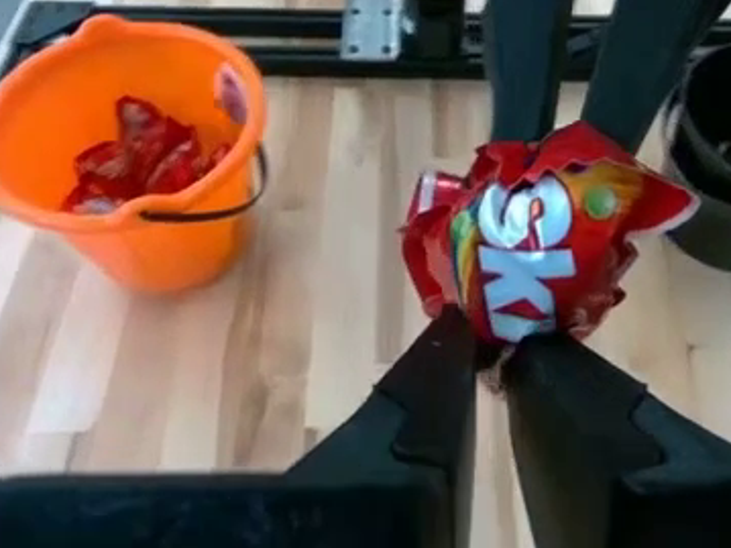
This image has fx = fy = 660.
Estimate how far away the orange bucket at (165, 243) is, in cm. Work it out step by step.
Physical span ≈ 17.4 cm
Edges: (18, 67), (250, 207)
Span in pixels = √((250 − 18)² + (207 − 67)²) = 271 px
Depth = focal length × physical span / span in pixels = 660 × 17.4 / 271 = 42.4 cm
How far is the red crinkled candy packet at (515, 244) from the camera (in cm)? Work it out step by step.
Physical span ≈ 3.2 cm
Edges: (462, 308), (604, 137)
Span in pixels = √((604 − 462)² + (308 − 137)²) = 222 px
Depth = focal length × physical span / span in pixels = 660 × 3.2 / 222 = 9.5 cm
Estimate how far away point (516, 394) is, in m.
0.089
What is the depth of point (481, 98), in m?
0.602
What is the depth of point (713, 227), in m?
0.461
